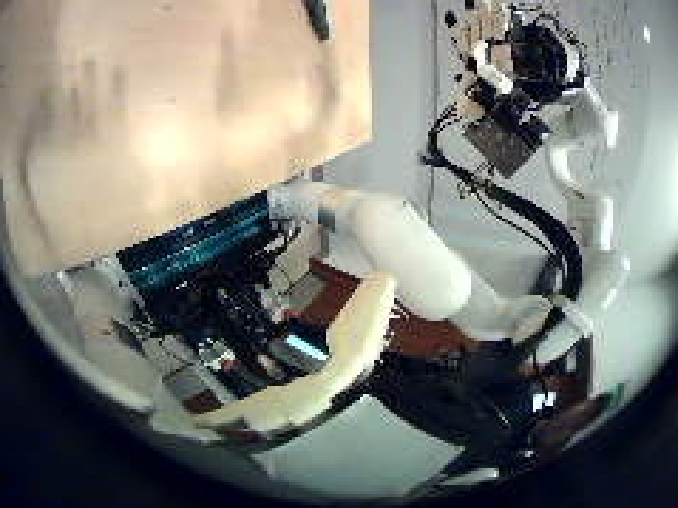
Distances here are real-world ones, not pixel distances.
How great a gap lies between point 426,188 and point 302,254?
1.06m

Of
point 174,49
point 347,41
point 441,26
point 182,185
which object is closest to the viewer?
point 174,49

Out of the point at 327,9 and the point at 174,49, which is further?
the point at 327,9

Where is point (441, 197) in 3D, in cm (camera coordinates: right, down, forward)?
(54.8, -26.0, 109.7)

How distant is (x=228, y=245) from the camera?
1.472 ft

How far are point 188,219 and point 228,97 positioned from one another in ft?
0.66

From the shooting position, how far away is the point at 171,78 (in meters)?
0.18

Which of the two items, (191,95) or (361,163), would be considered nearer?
(191,95)

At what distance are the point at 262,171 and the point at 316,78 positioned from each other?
0.797 ft

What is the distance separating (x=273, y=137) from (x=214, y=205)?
164 millimetres

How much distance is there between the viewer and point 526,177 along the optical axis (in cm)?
77.5

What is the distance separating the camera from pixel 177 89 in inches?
7.54

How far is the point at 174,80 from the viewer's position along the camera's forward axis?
0.595 ft

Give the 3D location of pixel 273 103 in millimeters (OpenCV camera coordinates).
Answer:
(-130, -252, 318)

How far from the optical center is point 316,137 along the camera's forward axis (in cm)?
45.0

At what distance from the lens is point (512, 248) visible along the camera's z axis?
1.05 m

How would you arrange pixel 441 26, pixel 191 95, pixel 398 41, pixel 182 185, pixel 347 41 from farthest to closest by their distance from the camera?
pixel 398 41 > pixel 441 26 > pixel 347 41 > pixel 182 185 > pixel 191 95

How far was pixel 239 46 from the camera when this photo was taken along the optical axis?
8.20 inches

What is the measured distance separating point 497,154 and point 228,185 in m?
0.38

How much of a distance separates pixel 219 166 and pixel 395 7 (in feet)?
3.72

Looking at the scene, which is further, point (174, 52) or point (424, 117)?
point (424, 117)

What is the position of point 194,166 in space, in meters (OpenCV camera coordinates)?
(-0.216, -0.098, 0.275)

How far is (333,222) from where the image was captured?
1.395 feet
